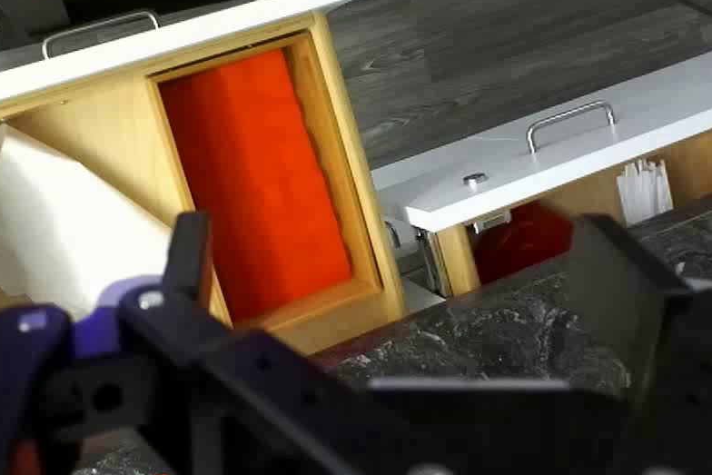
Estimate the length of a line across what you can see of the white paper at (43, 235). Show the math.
Actual span ≈ 13.5 cm
Edge pixels: (11, 293), (82, 165)
Span in the image = √((82 - 11)² + (293 - 165)²) = 146 px
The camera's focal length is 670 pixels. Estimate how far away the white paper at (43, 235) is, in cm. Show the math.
Distance from the camera = focal length × actual span / span in the image = 670 × 13.5 / 146 = 62.0 cm
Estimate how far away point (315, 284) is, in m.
0.677
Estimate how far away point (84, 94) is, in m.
0.600
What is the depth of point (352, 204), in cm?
64.2
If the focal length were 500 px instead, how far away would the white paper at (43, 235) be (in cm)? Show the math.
Distance from the camera = focal length × actual span / span in the image = 500 × 13.5 / 146 = 46.2 cm
